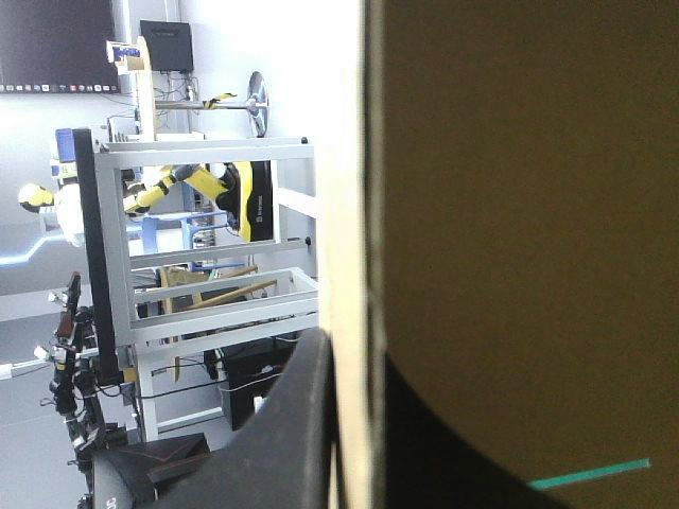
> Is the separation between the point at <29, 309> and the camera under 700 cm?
Yes
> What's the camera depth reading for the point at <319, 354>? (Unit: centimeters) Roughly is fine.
10 cm, roughly.
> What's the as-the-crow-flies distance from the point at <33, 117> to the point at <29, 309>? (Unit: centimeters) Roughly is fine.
About 129 cm apart.
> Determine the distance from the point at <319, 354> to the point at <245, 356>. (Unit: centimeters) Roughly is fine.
That's roughly 231 cm.
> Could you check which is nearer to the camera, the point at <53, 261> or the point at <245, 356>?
The point at <245, 356> is closer to the camera.
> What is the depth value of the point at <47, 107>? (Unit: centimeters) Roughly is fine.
It's roughly 353 cm from the lens.
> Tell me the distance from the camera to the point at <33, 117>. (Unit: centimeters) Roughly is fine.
It's 350 cm away.
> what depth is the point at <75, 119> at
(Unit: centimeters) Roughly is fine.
Maybe 361 cm.
